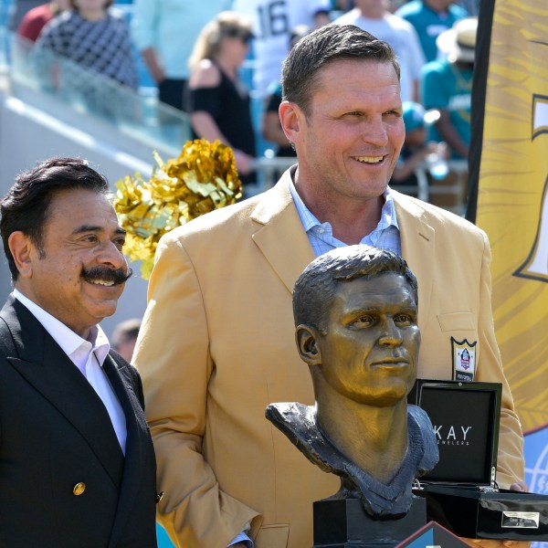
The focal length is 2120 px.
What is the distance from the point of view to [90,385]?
5.34 metres

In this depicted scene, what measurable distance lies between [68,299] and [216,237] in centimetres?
76

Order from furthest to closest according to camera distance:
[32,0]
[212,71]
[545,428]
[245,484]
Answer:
[32,0], [212,71], [545,428], [245,484]

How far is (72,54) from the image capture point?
48.0ft

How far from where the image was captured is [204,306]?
5933 mm

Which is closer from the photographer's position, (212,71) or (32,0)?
(212,71)

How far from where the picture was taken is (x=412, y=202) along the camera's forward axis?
20.9ft

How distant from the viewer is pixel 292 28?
1434 cm

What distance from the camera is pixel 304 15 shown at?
14.6m

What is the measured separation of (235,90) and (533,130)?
19.3ft

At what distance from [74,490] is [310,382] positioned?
37.5 inches

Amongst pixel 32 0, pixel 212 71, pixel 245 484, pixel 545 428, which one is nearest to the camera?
pixel 245 484

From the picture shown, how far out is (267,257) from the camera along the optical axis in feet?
19.6

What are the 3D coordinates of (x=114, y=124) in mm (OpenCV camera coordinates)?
(-1107, -1038, 14732)

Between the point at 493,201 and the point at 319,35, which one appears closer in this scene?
the point at 319,35

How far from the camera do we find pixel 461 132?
1419cm

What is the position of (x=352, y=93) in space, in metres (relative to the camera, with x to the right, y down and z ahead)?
(0.21, -0.49, 5.80)

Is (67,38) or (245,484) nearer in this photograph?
(245,484)

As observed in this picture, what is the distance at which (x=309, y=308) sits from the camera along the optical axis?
4762mm

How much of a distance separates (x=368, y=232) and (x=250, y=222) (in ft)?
1.13

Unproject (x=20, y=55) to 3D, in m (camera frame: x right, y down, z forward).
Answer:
(-1.74, -1.50, 14.58)

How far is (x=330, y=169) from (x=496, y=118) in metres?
1.65

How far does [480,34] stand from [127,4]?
11.4 meters
